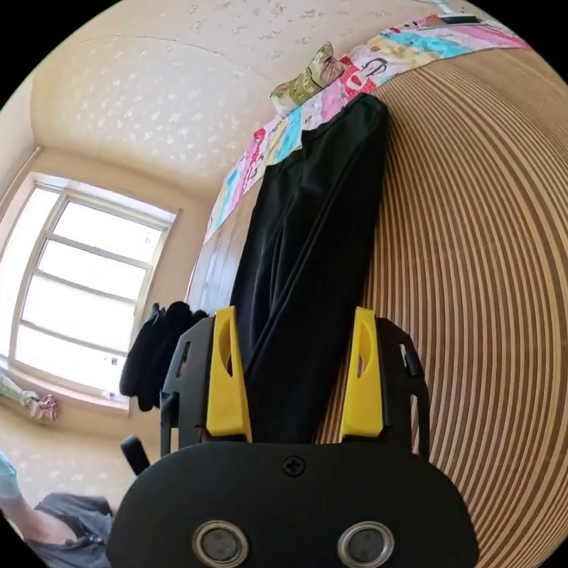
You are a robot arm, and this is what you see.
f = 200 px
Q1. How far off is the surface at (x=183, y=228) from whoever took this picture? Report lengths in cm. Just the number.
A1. 160.5

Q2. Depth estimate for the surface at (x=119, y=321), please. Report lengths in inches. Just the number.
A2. 50.9

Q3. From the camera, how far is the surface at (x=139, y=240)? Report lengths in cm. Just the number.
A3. 154.5

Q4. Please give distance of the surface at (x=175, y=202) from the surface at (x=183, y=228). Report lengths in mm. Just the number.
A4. 265

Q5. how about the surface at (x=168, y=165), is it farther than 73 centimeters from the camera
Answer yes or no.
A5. Yes

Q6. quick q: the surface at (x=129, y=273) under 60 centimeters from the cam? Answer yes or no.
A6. No

